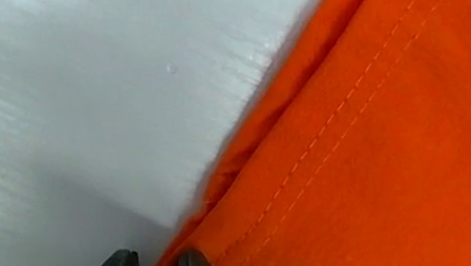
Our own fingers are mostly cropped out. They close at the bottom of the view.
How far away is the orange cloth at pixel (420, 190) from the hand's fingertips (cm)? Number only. 7.5
